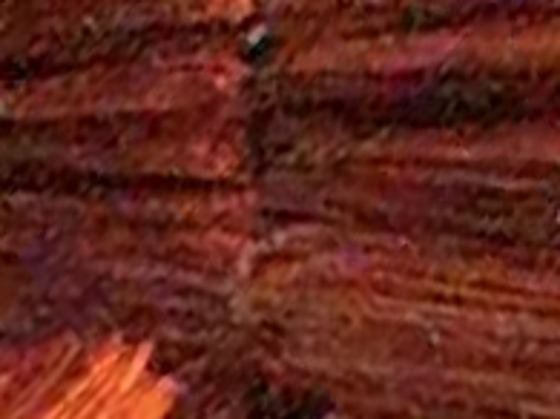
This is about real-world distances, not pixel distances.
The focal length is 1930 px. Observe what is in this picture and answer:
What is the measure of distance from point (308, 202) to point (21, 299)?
11.1cm

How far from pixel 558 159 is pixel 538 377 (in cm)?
7.5

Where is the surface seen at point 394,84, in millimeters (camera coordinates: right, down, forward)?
(37, -40, 616)

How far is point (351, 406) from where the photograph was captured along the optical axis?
64.9 cm

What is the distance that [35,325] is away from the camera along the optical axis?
676mm

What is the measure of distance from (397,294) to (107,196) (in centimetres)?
10.3

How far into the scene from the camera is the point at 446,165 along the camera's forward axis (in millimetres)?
618

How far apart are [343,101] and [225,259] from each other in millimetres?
69

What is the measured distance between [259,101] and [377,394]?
10.5 centimetres

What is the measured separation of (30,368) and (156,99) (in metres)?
0.096

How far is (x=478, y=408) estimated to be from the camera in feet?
2.096

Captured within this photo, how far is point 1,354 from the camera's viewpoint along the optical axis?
2.142ft

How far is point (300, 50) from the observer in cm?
62.0

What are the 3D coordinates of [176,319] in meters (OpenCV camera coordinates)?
(-0.035, 0.037, 0.660)

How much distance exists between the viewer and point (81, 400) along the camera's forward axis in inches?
23.82

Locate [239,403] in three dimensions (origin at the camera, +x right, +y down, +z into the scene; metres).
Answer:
(-0.014, 0.066, 0.661)

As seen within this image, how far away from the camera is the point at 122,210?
655 millimetres

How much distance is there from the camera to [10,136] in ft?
2.165
